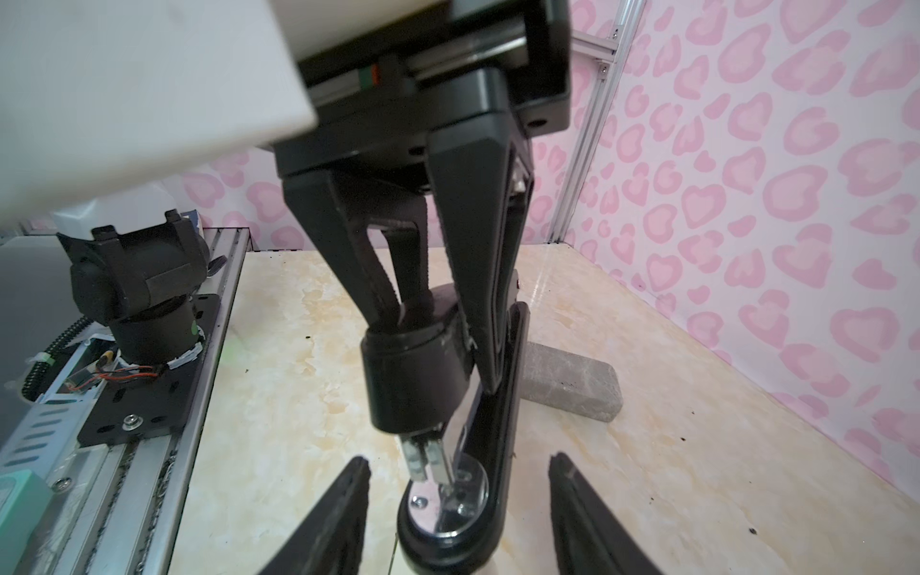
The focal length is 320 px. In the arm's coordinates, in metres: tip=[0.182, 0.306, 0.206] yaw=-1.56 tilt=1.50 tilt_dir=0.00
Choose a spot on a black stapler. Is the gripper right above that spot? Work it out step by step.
Black stapler: at (477, 498)
Going straight down, the gripper lands at: (450, 483)
Gap right in the image ~ 0.010 m
Gap up in the image ~ 0.000 m
Image right, in the arm's axes = (cos(yaw), sin(yaw)) = (cos(-1.56), sin(-1.56)) = (0.011, -1.000)
Image up, in the arm's axes = (-sin(yaw), cos(yaw)) = (1.000, 0.011)
Move = gap right * image right + gap up * image up = 0.010 * (0.011, -1.000) + 0.000 * (1.000, 0.011) = (0.000, -0.010) m
New position = tip + move = (0.182, 0.306) + (0.000, -0.010) = (0.182, 0.296) m
Distance to move = sqrt(0.000**2 + (-0.010)**2) = 0.010 m
Lined up (within 0.02 m)? 0.010 < 0.02, so yes
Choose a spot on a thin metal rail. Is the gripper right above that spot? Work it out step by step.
Thin metal rail: at (423, 458)
Going straight down, the gripper lands at: (450, 483)
Gap right in the image ~ -0.009 m
Gap up in the image ~ 0.001 m
Image right, in the arm's axes = (cos(yaw), sin(yaw)) = (cos(-1.56), sin(-1.56)) = (0.011, -1.000)
Image up, in the arm's axes = (-sin(yaw), cos(yaw)) = (1.000, 0.011)
Move = gap right * image right + gap up * image up = -0.009 * (0.011, -1.000) + 0.001 * (1.000, 0.011) = (0.001, 0.009) m
New position = tip + move = (0.182, 0.306) + (0.001, 0.009) = (0.183, 0.315) m
Distance to move = sqrt(0.001**2 + 0.009**2) = 0.009 m
Lined up (within 0.02 m)? 0.009 < 0.02, so yes
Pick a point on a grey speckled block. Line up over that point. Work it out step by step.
Grey speckled block: at (566, 381)
Going straight down, the gripper lands at: (450, 483)
Gap right in the image ~ 0.159 m
Gap up in the image ~ 0.213 m
Image right, in the arm's axes = (cos(yaw), sin(yaw)) = (cos(-1.56), sin(-1.56)) = (0.011, -1.000)
Image up, in the arm's axes = (-sin(yaw), cos(yaw)) = (1.000, 0.011)
Move = gap right * image right + gap up * image up = 0.159 * (0.011, -1.000) + 0.213 * (1.000, 0.011) = (0.215, -0.157) m
New position = tip + move = (0.182, 0.306) + (0.215, -0.157) = (0.397, 0.149) m
Distance to move = sqrt(0.215**2 + (-0.157)**2) = 0.266 m
Lined up to begin with (within 0.02 m)? 0.266 >= 0.02, so no
